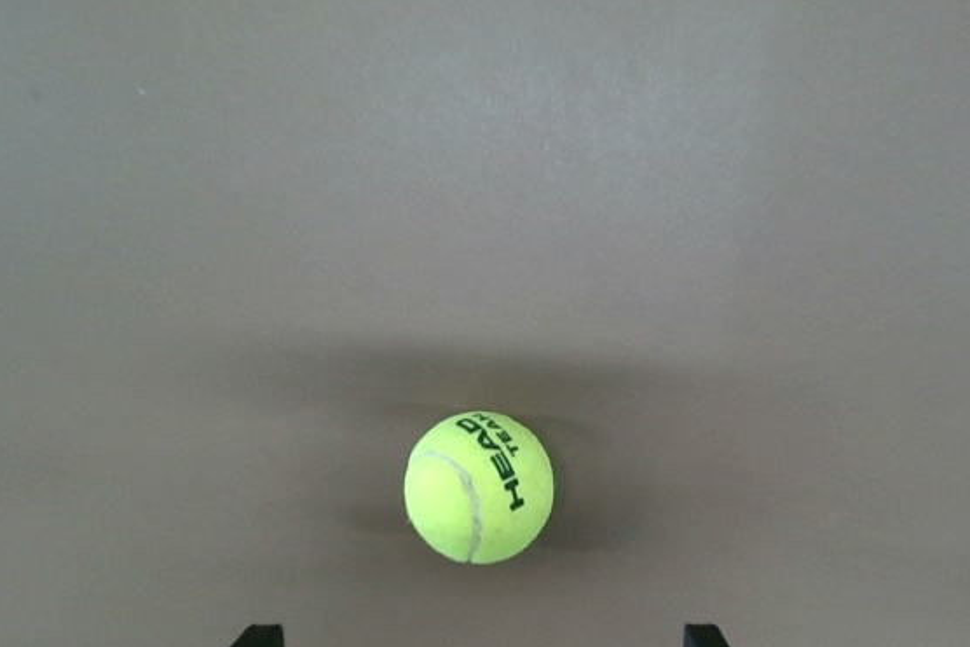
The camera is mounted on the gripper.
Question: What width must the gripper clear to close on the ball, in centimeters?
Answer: 6.5

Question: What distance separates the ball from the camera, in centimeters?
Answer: 27.8

